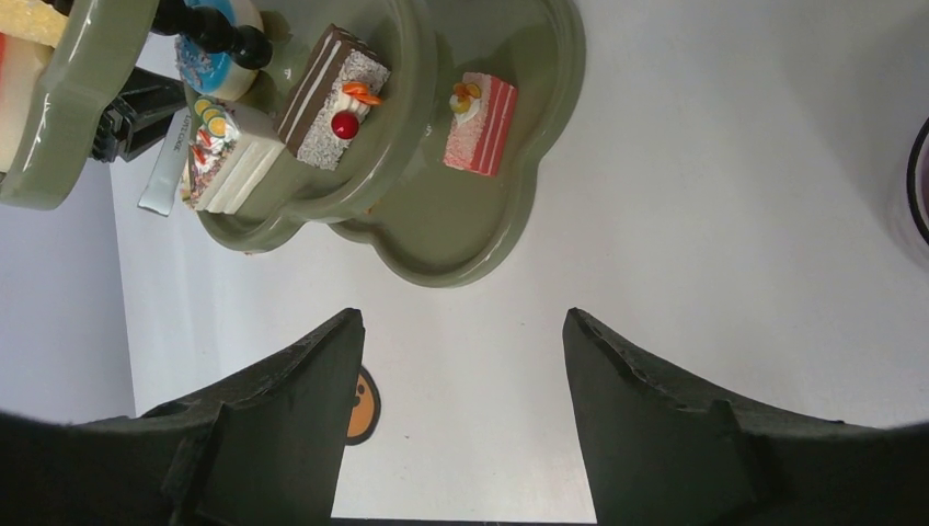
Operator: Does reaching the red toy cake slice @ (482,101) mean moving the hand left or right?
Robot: right
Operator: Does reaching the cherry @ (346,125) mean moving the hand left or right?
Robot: left
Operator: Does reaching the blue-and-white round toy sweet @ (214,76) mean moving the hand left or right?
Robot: left
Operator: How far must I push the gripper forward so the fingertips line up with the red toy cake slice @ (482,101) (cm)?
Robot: 20.3
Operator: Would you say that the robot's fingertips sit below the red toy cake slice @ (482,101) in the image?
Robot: yes
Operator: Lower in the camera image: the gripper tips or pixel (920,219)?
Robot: the gripper tips
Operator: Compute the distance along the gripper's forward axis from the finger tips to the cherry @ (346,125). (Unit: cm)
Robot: 11.1
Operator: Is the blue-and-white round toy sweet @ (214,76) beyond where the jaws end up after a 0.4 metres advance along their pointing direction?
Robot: no
